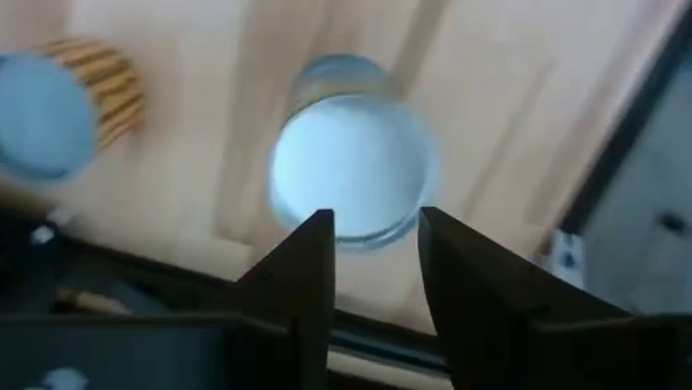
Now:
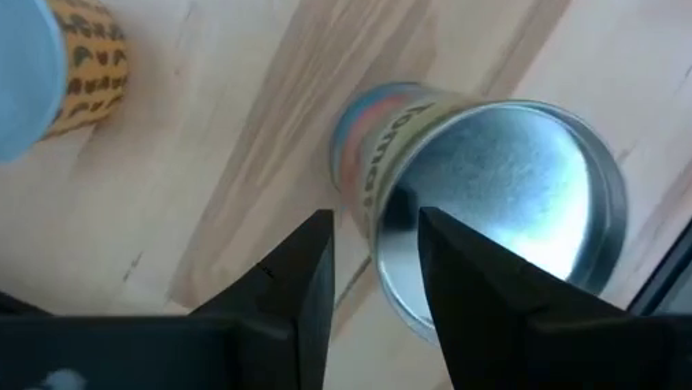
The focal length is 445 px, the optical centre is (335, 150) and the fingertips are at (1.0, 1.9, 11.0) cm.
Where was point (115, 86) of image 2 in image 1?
[133, 103]
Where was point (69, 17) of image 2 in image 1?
[87, 75]
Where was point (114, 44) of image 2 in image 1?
[123, 76]
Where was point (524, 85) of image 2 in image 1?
[432, 55]
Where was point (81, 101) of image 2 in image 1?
[114, 123]
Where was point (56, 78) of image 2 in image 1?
[91, 119]
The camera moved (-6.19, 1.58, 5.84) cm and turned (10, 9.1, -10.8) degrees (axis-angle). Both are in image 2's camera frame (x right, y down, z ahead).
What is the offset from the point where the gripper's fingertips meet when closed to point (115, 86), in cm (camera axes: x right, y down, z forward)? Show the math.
Same point in image 1: (133, 103)
Lens distortion: small
With the camera's turn undone = (133, 103) rotated by (-10, -9.1, 10.8) degrees = (50, 133)
Parallax in x = 50 - 115 = -65 px
Pixels from centre = 50 - 335 = -285 px
Depth = (focal length * move right - pixels from centre * move ahead) / parallax = (445 * (-6.19) - (-285) * 5.84) / (-65) = (-2754.55 - (-1664.4)) / (-65) = -1090.15 / (-65) = 16.8 cm
Right of the camera = (x - centre x) * depth / focal length = (115 - 335) * 16.8 / 445 = -8.3 cm
Down from the camera = (y - centre y) * depth / focal length = (86 - 150) * 16.8 / 445 = -2.4 cm
Offset = (right, down, depth) - fingertips = (-8.3, -2.4, 16.8) - (1.0, 1.9, 11.0) = (-9.3, -4.3, 5.8) cm
Between the fingers? no
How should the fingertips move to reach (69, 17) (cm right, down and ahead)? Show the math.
Same point in image 1: (87, 75)
Lens distortion: small
With the camera's turn undone = (87, 75) rotated by (-10, -9.1, 10.8) degrees = (6, 94)
Parallax in y = 94 - 17 = 77 px
Pixels from centre = 94 - 150 = -56 px
Depth = (focal length * move down - pixels from centre * move ahead) / parallax = (445 * 1.58 - (-56) * 5.84) / 77 = (703.1 - (-327.04)) / 77 = 1030.14 / 77 = 13.4 cm
Right of the camera = (x - centre x) * depth / focal length = (69 - 335) * 13.4 / 445 = -8.0 cm
Down from the camera = (y - centre y) * depth / focal length = (17 - 150) * 13.4 / 445 = -4.0 cm
Offset = (right, down, depth) - fingertips = (-8.0, -4.0, 13.4) - (1.0, 1.9, 11.0) = (-9.0, -5.9, 2.4) cm
Between the fingers? no
